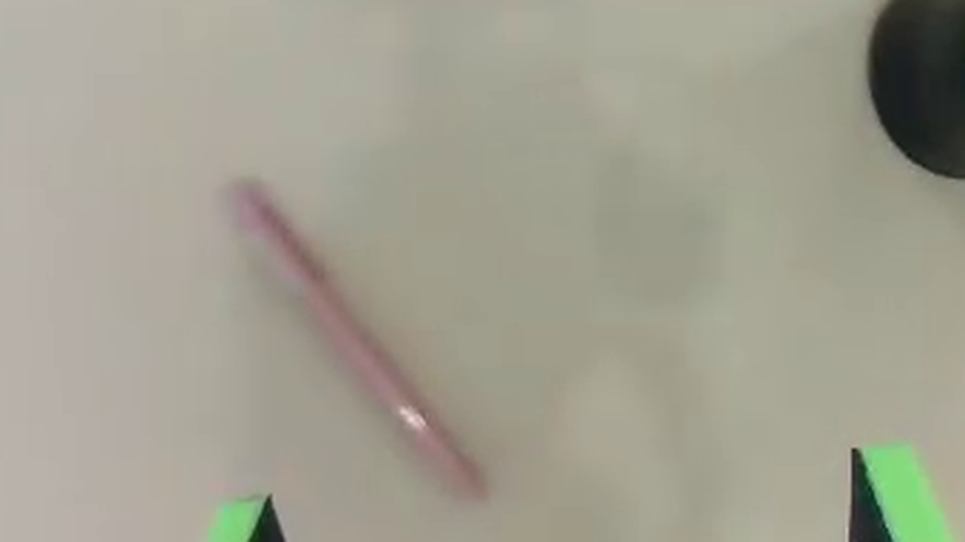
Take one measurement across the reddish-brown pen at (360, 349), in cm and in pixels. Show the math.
True size ≈ 13.8 cm
Endpoints: (238, 186), (470, 494)
Size in the image = √((470 − 238)² + (494 − 186)²) = 386 px
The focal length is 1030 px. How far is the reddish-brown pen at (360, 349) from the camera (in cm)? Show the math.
Depth = focal length × true size / size in the image = 1030 × 13.8 / 386 = 36.8 cm
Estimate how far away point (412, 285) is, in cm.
35.9
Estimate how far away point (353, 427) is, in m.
0.360
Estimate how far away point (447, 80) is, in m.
0.357
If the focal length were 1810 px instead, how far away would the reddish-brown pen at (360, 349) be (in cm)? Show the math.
Depth = focal length × true size / size in the image = 1810 × 13.8 / 386 = 64.7 cm
